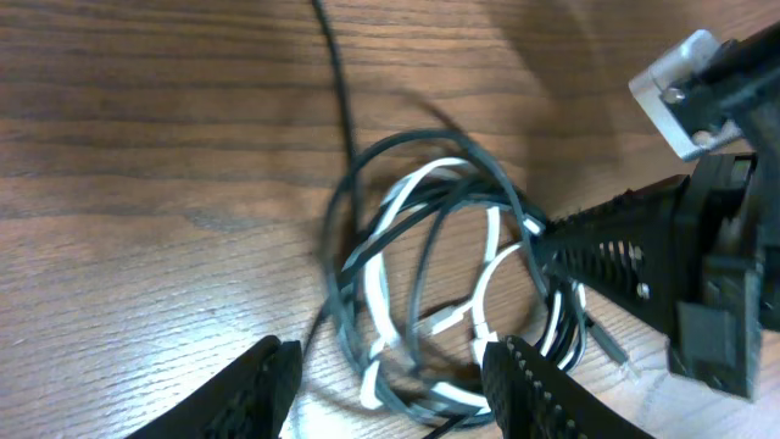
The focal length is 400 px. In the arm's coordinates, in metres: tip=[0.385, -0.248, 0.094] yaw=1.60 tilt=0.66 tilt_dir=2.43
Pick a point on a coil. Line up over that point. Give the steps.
Coil: at (419, 264)
Going straight down, the gripper lands at: (289, 293)
Error right in the image ≈ 0.070 m
Error up in the image ≈ 0.012 m
Image right, in the arm's axes = (cos(yaw), sin(yaw)) = (cos(1.60), sin(1.60)) = (-0.029, 1.000)
Image up, in the arm's axes = (-sin(yaw), cos(yaw)) = (-1.000, -0.029)
Move = error right × image right + error up × image up = 0.070 × (-0.029, 1.000) + 0.012 × (-1.000, -0.029) = (-0.014, 0.070) m
Target = tip + move = (0.385, -0.248) + (-0.014, 0.070) = (0.371, -0.178) m
Distance to move = √((-0.014)² + 0.070²) = 0.071 m
Lined up already (within 0.02 m)? 0.071 ≥ 0.02, so no
